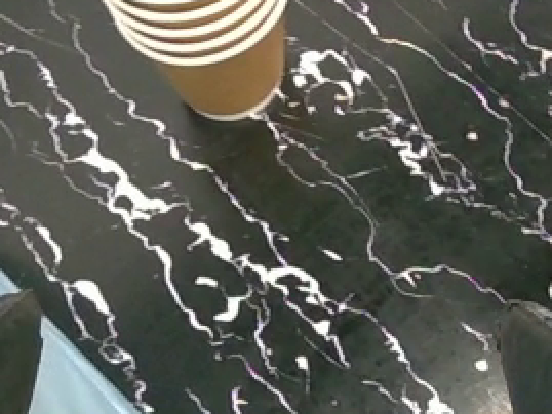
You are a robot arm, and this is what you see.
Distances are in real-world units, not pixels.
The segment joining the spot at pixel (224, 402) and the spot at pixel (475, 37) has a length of two hundred fifty millimetres.
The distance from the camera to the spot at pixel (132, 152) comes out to four hundred sixty-seven millimetres.
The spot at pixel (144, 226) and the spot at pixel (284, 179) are eighty-three millimetres apart.
